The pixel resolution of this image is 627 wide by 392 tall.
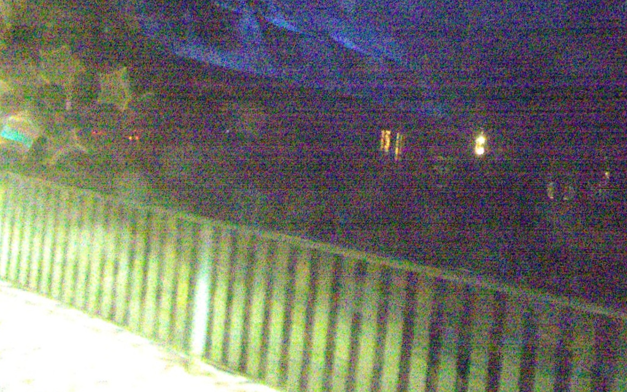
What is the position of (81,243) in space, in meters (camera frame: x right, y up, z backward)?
(-4.36, -0.85, -11.85)

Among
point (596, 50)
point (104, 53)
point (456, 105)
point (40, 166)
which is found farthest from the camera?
point (456, 105)

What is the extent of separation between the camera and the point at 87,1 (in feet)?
33.9

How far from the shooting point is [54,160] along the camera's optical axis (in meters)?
10.7

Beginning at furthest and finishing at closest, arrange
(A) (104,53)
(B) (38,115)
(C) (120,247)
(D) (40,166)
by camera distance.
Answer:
1. (C) (120,247)
2. (B) (38,115)
3. (D) (40,166)
4. (A) (104,53)

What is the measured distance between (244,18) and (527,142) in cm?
1227

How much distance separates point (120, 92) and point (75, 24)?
12442mm

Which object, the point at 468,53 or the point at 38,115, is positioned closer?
the point at 38,115

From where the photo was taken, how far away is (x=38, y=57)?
1061 cm

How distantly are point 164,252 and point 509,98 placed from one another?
14881 millimetres

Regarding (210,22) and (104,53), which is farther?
(210,22)

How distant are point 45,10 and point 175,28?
6.84m

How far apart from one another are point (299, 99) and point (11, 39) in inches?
241

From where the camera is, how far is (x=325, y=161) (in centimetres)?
1187

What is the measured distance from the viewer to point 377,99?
15.7 m

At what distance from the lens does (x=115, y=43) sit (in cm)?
971

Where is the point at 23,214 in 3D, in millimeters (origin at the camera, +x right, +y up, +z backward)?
(-2297, -133, -4984)

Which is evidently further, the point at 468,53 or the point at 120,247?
the point at 468,53

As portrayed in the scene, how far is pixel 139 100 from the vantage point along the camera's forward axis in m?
18.5

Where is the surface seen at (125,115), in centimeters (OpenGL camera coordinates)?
(-606, 254, -2003)

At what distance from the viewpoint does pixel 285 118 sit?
12.1m

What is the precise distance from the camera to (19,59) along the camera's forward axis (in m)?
13.2

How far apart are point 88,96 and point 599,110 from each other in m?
7.91
